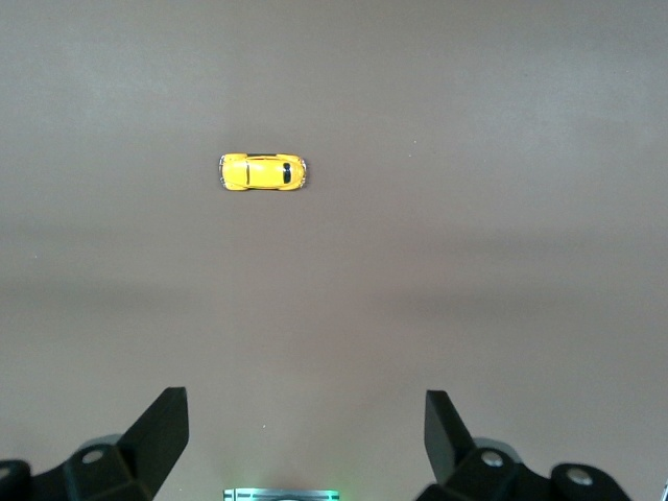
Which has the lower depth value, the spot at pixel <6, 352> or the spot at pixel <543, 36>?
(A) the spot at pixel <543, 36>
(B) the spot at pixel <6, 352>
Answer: (A)
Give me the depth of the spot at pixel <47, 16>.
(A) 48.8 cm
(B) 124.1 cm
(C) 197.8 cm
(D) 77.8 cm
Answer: (A)
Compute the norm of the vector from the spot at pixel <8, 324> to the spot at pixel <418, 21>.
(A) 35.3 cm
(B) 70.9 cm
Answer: (B)
